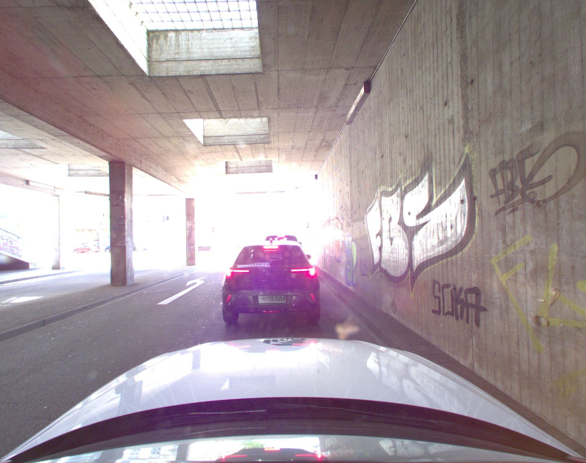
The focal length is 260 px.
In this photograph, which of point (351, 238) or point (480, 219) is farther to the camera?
point (351, 238)

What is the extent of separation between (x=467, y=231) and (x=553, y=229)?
0.87 metres

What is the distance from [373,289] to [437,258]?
2.53m

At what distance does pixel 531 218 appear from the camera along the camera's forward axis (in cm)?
222

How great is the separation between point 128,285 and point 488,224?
9.43m

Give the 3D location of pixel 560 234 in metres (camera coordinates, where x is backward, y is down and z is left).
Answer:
(-2.01, 0.02, -1.95)

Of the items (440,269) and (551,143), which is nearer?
(551,143)

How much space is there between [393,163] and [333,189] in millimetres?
5098

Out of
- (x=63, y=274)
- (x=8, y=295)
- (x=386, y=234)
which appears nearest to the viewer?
(x=386, y=234)

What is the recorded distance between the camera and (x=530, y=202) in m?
2.24

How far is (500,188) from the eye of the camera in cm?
252

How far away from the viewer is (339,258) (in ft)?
29.6

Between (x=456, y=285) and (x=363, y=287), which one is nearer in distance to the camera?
(x=456, y=285)

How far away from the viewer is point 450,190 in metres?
3.18

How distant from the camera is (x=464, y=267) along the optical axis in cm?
299

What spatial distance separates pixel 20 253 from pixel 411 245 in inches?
800

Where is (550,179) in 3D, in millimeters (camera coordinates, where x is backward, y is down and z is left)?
(-2091, -386, -1952)

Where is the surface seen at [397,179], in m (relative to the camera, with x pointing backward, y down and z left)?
(-4.61, -0.87, -1.78)

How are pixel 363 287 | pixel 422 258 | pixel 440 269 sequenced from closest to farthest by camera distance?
pixel 440 269, pixel 422 258, pixel 363 287

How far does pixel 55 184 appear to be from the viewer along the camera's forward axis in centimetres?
1416

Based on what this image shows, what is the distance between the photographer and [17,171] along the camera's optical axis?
11.3m

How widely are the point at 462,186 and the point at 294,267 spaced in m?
2.58

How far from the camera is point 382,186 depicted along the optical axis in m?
5.25
